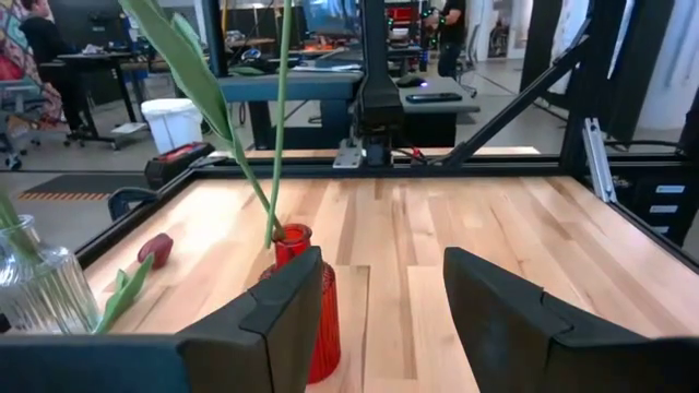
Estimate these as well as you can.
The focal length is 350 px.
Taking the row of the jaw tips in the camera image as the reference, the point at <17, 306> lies below it.
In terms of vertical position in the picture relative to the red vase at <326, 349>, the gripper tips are further up.
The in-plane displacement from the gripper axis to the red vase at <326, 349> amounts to 3.2cm left and 15.4cm down.
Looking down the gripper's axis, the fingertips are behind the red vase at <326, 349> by 12.8cm.
